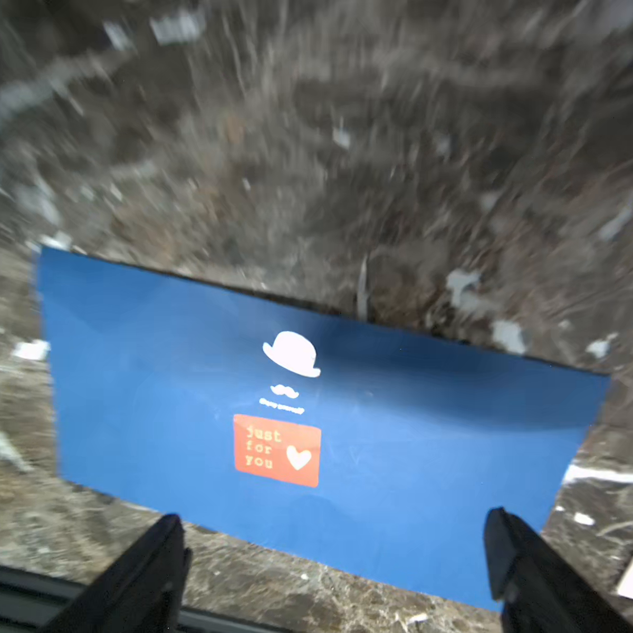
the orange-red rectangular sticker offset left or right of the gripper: Left: 1 in
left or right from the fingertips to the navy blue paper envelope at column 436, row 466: Right
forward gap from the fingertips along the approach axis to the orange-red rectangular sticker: 2 in
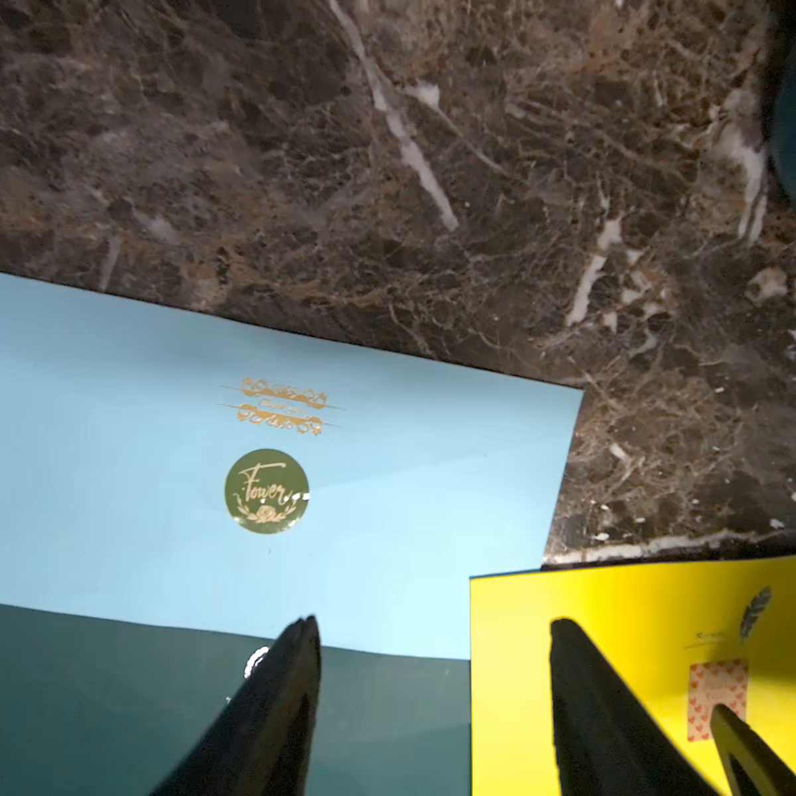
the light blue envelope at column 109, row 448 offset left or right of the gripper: Left: 4 in
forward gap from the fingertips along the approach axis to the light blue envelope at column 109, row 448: 3 in
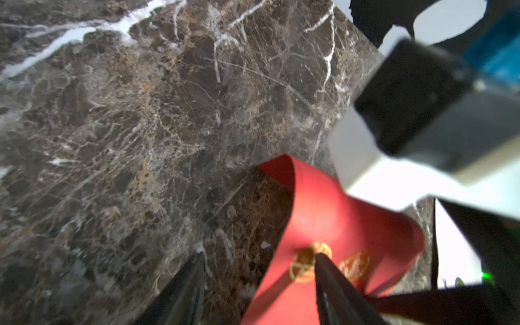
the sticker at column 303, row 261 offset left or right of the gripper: Right: 1 in
